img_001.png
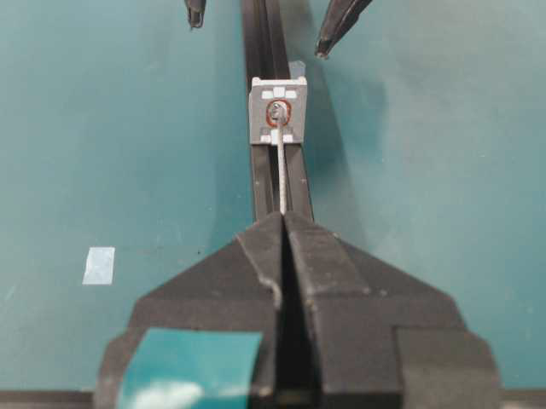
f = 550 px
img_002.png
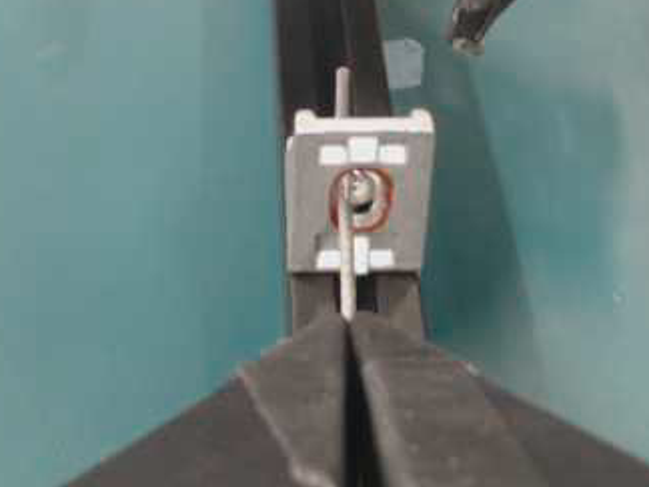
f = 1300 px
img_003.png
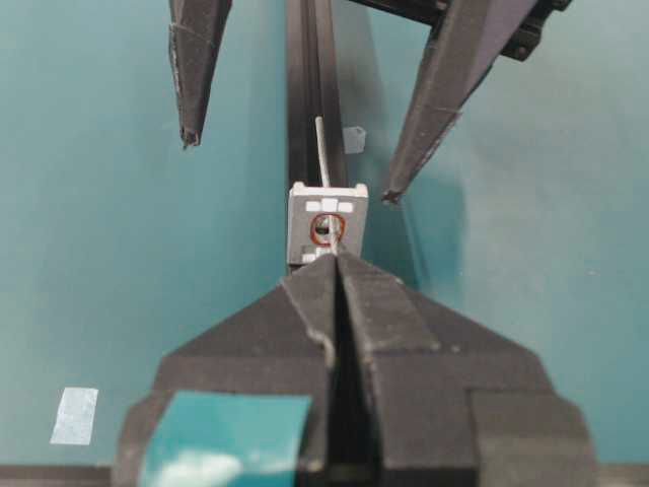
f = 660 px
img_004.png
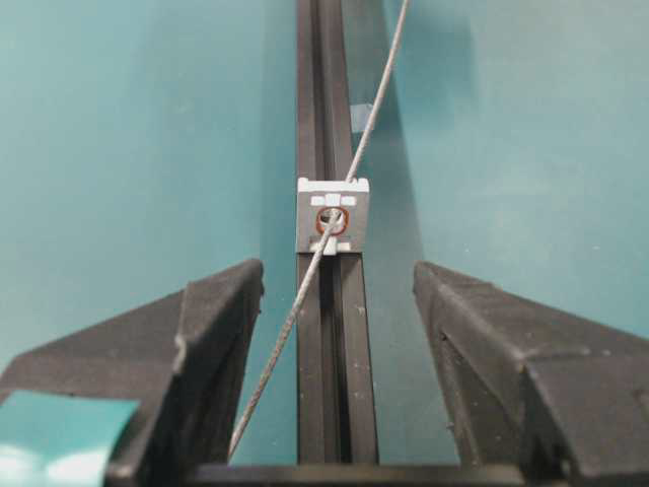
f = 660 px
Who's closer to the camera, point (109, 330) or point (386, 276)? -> point (109, 330)
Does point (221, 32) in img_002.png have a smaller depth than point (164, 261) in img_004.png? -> no
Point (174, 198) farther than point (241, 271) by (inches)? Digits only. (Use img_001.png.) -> 5.5
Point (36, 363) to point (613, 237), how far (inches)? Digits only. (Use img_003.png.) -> 8.2
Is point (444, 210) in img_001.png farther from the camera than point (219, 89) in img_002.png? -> no
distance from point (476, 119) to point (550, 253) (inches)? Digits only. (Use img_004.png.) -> 3.0
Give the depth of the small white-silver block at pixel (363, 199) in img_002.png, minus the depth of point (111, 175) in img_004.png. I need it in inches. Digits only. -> -3.1
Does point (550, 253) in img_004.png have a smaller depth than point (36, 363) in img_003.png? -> no
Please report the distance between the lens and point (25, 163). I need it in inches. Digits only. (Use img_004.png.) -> 10.3
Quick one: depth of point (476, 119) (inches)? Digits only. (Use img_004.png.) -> 11.4
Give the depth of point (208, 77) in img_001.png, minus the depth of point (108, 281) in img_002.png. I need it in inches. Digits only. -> 2.1
